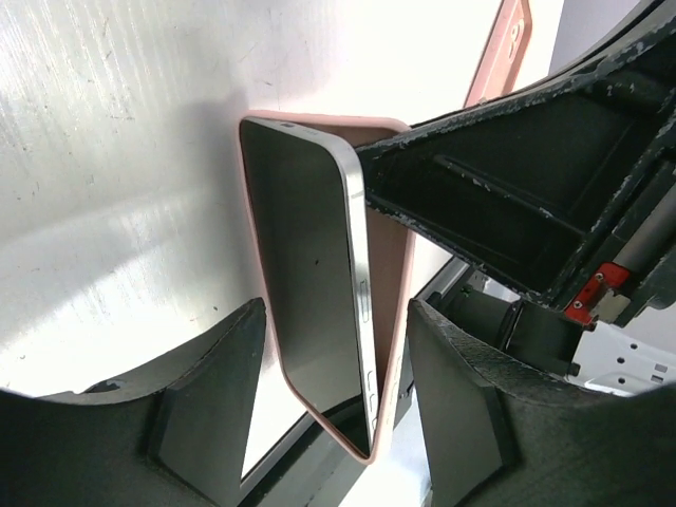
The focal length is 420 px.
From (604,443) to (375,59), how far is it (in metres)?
0.23

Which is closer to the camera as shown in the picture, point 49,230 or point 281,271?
point 49,230

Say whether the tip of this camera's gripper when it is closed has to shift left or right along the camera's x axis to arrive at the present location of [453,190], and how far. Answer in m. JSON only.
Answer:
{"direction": "right", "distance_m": 0.038}

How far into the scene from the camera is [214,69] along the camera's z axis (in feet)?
0.51

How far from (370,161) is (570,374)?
36.3 centimetres

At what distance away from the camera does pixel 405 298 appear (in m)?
0.15

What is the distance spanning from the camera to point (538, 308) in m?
0.43

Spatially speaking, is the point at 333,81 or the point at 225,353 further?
the point at 333,81

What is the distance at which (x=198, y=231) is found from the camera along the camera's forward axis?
17.3cm

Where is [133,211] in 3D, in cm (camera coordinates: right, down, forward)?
(-7.4, -1.7, 14.7)

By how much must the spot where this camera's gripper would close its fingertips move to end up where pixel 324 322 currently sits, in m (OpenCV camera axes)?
(-0.004, 0.007, 0.011)

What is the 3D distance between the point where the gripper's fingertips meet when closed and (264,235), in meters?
0.05

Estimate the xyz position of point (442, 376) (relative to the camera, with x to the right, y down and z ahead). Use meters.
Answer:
(0.025, 0.028, 0.100)

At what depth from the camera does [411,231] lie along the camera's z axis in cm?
14.3

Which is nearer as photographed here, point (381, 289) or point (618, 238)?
point (618, 238)

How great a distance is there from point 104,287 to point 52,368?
3.2 centimetres

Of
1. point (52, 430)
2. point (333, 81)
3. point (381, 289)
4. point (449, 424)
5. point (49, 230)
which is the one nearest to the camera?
point (52, 430)

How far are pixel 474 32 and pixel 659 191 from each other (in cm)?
27.9

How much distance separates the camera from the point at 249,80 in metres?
0.17

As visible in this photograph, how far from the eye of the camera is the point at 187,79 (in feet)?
0.48

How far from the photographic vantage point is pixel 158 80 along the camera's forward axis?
5.47 inches

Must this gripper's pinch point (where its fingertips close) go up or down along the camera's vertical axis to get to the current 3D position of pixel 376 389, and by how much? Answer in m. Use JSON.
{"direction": "down", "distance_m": 0.034}

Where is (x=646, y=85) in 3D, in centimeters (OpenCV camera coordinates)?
(7.6, -4.3, 10.1)

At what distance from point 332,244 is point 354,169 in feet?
0.09

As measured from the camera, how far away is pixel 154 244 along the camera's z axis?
0.16 meters

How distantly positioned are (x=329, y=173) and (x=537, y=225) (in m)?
0.07

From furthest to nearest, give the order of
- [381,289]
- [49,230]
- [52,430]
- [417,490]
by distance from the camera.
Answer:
[417,490]
[381,289]
[49,230]
[52,430]
